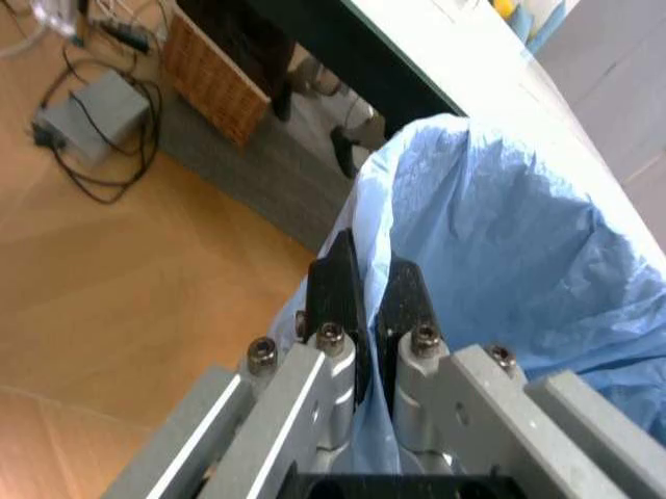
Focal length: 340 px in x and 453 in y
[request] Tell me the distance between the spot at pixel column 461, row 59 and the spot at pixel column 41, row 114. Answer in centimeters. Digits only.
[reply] 97.4
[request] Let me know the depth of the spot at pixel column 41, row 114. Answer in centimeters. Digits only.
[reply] 80.4
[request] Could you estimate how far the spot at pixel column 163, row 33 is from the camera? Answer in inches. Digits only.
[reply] 47.6
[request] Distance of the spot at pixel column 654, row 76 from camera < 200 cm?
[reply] yes
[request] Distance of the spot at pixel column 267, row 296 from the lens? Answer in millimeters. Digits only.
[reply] 1010
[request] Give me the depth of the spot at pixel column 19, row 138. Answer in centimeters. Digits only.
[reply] 79.3
